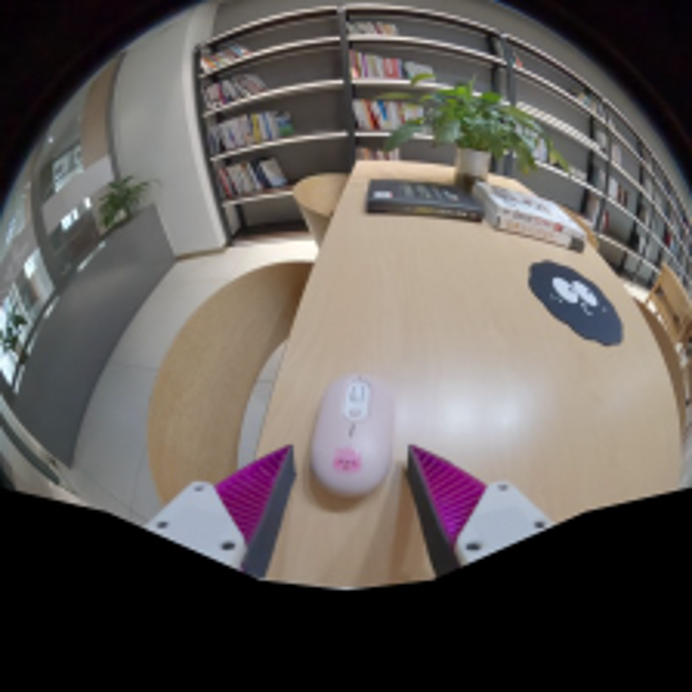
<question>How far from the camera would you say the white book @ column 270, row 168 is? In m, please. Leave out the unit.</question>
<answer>1.702</answer>
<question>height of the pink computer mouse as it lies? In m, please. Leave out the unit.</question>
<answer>0.035</answer>
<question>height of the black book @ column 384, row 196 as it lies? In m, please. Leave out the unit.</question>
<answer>0.032</answer>
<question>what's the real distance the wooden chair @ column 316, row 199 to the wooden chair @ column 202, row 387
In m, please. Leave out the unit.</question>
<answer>0.754</answer>
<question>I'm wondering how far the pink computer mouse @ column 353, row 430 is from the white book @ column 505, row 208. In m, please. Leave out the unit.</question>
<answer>0.518</answer>
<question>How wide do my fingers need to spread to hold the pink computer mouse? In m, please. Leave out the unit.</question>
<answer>0.056</answer>
